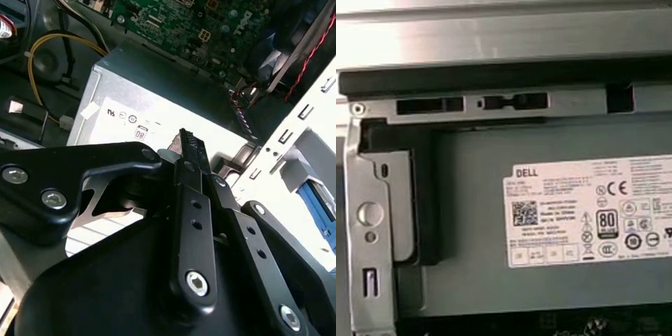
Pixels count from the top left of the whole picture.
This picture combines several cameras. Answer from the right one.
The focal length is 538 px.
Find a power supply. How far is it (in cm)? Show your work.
Pixel: (573, 221)
Edges: (554, 123), (565, 309)
Size in pixels = sqrt((565 - 554)**2 + (309 - 123)**2) = 186 px
Physical size ~ 7.7 cm
Depth = focal length * physical size / size in pixels = 538 * 7.7 / 186 = 22.3 cm
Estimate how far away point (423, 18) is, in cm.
38.2
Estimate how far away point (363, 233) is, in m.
0.208
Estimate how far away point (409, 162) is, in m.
0.210
